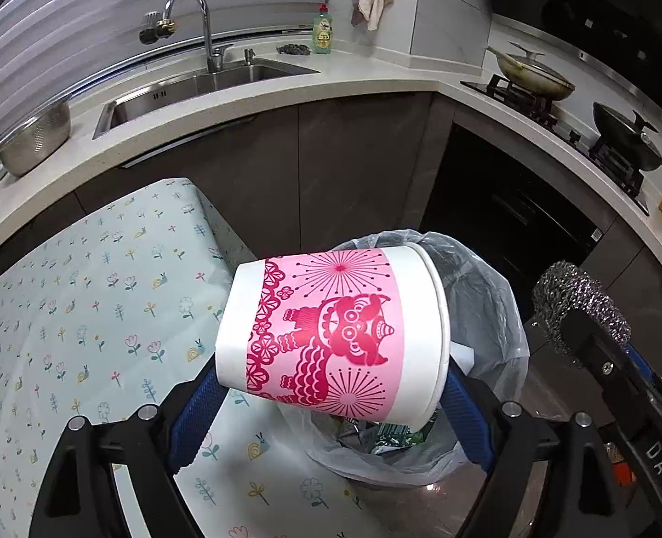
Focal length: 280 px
the sink @ (197, 88) ↔ point (233, 158) distance: 0.479 m
the soap bottle @ (322, 31) ↔ the pink-and-white paper cup @ (333, 332) distance: 1.141 m
the lined trash bin @ (487, 307) ↔ point (246, 352) distance: 0.282 m
point (268, 489) ↔ point (489, 381) distance: 0.230 m
point (276, 493) ↔ point (258, 335) distance: 0.149 m
sensor-to-pink-and-white paper cup @ (333, 332) distance: 0.094 m
the sink @ (197, 88) observed depth: 0.739 m
camera depth of the lined trash bin @ (487, 307): 0.283 m
